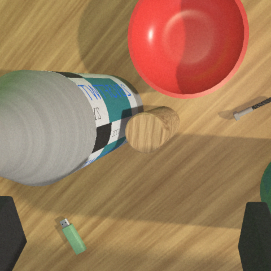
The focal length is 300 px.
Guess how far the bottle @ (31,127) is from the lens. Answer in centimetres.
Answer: 13.6
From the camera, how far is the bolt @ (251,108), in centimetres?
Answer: 21.6
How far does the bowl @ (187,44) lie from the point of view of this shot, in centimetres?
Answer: 22.4
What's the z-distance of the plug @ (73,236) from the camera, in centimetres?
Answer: 28.3
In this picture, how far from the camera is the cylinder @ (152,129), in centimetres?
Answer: 19.0
